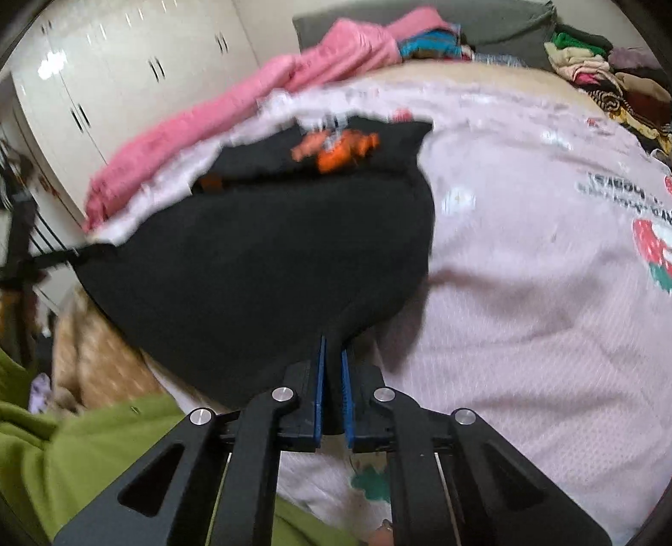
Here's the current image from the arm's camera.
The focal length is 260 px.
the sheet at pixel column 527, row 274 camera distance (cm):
14.5
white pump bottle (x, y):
can't see any white pump bottle
